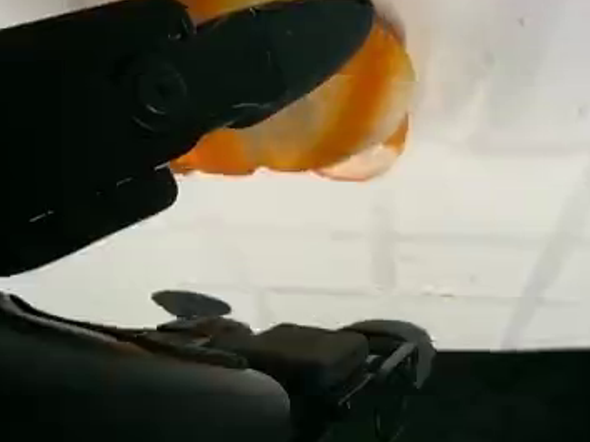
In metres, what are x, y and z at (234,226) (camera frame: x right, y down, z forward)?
(-0.031, 0.003, 0.337)

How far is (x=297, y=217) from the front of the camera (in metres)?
0.32

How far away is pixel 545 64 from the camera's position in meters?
0.21

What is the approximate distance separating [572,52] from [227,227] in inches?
7.50

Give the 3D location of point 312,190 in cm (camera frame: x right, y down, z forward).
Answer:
(0.8, -1.3, 29.4)

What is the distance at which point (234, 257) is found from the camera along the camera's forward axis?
14.66 inches

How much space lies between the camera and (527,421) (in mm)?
688

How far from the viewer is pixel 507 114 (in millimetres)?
231

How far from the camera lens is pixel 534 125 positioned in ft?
0.77

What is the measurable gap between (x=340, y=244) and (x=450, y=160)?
95 millimetres

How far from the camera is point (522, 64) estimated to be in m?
0.21

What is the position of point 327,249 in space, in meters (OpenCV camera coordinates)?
(0.017, 0.015, 0.350)

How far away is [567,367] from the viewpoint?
0.71 m

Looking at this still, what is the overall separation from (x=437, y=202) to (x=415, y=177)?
0.02 meters

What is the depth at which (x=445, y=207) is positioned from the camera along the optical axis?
0.30 metres

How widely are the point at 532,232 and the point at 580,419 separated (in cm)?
47.0
